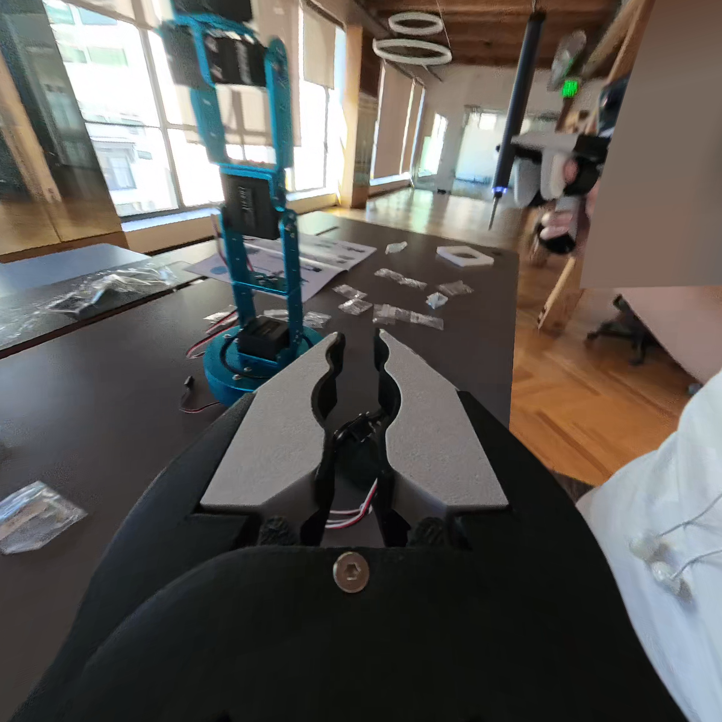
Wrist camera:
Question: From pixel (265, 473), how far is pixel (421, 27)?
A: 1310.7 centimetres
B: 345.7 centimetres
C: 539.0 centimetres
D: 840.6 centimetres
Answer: C: 539.0 centimetres

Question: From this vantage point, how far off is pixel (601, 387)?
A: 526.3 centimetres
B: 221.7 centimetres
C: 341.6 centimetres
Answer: B: 221.7 centimetres

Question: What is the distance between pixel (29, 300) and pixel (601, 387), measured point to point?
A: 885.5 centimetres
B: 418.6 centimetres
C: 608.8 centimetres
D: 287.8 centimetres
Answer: D: 287.8 centimetres

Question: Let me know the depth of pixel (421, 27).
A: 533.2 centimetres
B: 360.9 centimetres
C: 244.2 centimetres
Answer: B: 360.9 centimetres

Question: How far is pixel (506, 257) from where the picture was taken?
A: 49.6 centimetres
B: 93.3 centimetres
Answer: B: 93.3 centimetres

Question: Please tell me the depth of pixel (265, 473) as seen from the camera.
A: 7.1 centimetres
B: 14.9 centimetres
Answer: A: 7.1 centimetres

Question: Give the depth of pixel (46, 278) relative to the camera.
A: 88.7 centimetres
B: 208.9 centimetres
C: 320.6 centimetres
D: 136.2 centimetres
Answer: D: 136.2 centimetres

